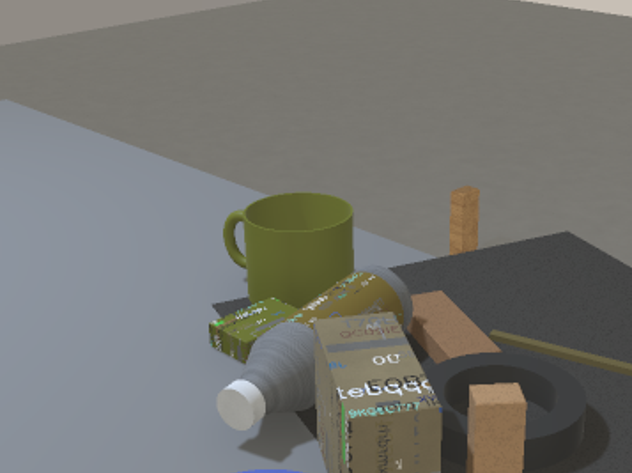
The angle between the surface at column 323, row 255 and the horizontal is 90°.
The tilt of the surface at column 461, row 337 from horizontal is 0°.
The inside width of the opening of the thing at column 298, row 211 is 0.087 m.
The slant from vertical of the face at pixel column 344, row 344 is 90°.
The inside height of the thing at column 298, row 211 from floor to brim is 0.069 m.
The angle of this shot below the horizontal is 22°.
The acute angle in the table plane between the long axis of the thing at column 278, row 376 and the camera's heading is 34°.
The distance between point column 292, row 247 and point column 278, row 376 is 0.172 m.
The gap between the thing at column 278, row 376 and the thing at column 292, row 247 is 0.030 m.
